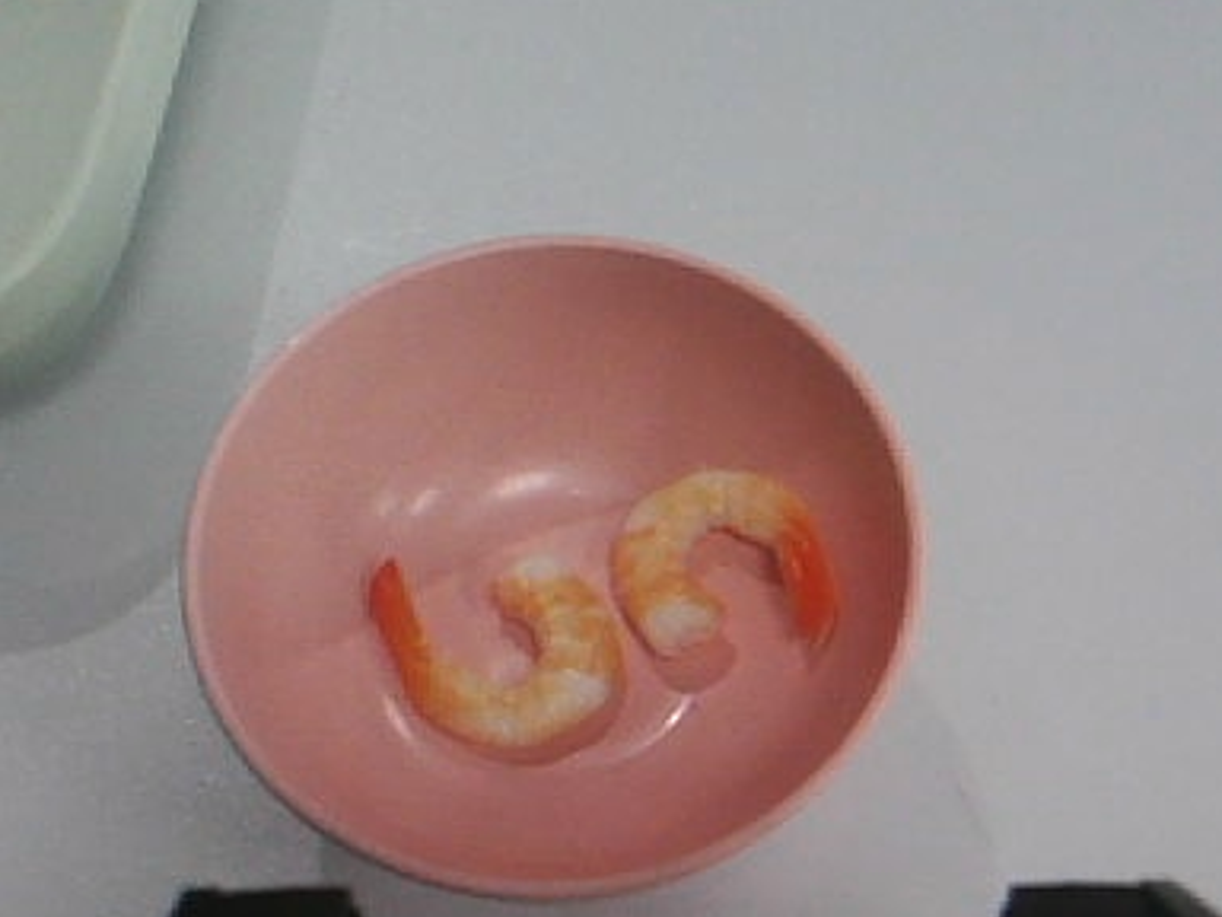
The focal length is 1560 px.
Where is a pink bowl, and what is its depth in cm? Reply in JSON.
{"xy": [475, 418], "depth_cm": 33.1}
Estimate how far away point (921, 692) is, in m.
0.33
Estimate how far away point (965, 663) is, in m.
0.34
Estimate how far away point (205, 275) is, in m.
0.38
